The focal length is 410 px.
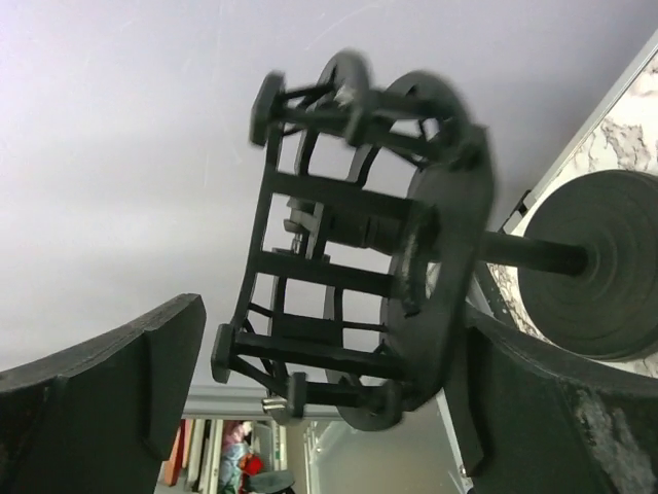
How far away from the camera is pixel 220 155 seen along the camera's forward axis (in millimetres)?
295

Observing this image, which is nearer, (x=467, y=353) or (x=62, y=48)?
(x=467, y=353)

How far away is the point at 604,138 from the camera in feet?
0.806

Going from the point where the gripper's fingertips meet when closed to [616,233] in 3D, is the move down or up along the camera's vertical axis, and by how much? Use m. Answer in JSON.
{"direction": "up", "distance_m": 0.028}

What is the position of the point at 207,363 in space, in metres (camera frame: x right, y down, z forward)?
(-0.156, 0.143, 0.503)

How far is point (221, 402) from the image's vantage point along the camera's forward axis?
0.526 m

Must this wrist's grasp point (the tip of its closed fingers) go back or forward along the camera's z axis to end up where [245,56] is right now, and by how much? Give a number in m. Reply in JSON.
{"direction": "forward", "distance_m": 0.097}

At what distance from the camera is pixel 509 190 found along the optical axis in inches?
13.39

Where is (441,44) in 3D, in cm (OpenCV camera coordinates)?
(6.9, -12.8, 25.2)

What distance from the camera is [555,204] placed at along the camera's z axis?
0.254m

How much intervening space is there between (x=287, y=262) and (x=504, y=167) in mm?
253

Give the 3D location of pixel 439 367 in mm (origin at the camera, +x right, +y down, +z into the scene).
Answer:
(27, 30, 102)

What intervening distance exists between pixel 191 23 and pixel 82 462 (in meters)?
0.232

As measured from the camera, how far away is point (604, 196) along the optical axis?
22.5 centimetres

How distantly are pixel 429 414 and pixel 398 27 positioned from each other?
33.8 cm

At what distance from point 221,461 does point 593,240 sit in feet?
5.508

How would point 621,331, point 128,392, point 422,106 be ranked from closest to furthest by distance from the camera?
point 128,392, point 422,106, point 621,331

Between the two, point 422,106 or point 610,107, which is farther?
point 610,107

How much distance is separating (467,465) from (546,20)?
260 millimetres

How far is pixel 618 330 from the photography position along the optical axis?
207 mm

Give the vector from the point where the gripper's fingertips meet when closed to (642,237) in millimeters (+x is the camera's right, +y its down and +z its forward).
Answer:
(163, -26, 52)

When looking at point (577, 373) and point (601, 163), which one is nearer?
point (577, 373)

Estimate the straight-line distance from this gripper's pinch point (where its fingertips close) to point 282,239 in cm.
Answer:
21.6

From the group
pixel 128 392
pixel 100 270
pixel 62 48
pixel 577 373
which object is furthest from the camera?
pixel 100 270

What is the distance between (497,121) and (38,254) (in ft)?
1.286

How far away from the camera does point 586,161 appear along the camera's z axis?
0.256 m

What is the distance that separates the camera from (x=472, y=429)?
4.15 inches
